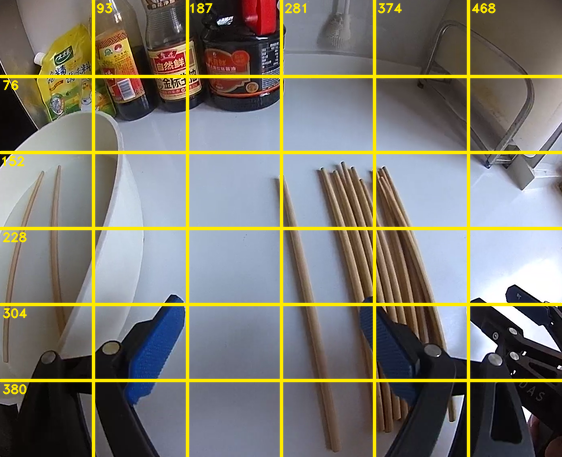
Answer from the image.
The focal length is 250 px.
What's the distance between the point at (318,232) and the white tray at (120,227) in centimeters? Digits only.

15.3

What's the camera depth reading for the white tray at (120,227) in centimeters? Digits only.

12.8

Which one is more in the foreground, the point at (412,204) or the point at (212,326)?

point at (212,326)

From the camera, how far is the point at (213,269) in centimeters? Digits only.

18.8

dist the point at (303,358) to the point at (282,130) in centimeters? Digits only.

23.5

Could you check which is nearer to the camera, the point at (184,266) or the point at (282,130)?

point at (184,266)

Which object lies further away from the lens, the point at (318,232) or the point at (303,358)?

point at (318,232)

